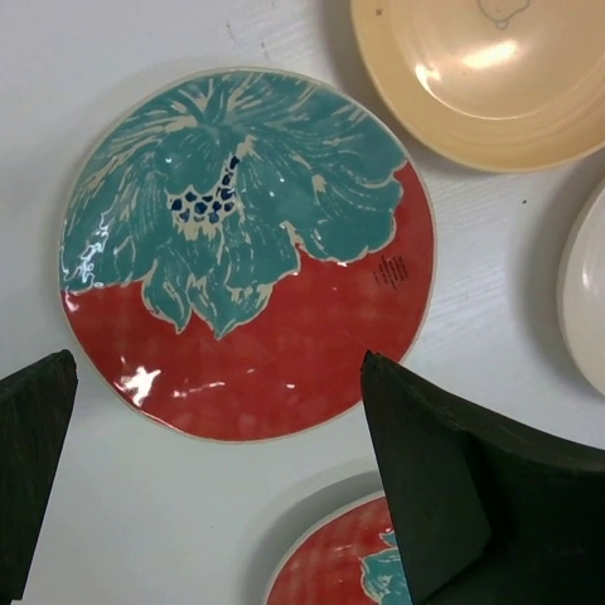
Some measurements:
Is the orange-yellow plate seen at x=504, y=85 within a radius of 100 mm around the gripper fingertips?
no
